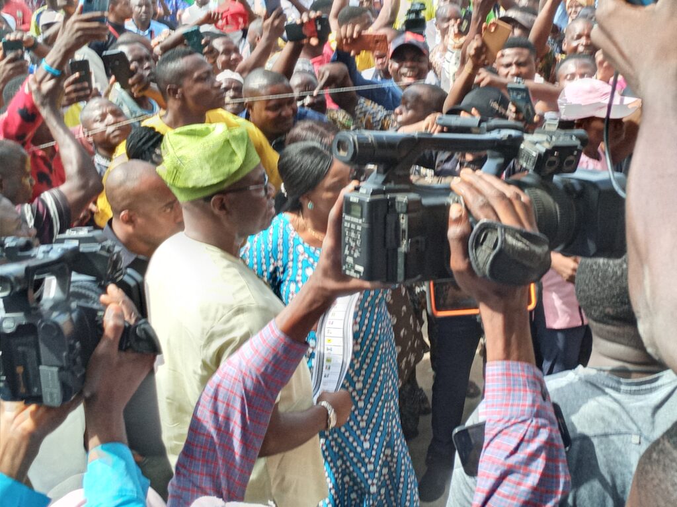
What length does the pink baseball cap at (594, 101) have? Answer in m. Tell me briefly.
I make the pink baseball cap at (594, 101) about 0.24 m.

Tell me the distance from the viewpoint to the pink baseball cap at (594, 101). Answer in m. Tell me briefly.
I'd estimate 3.01 m.

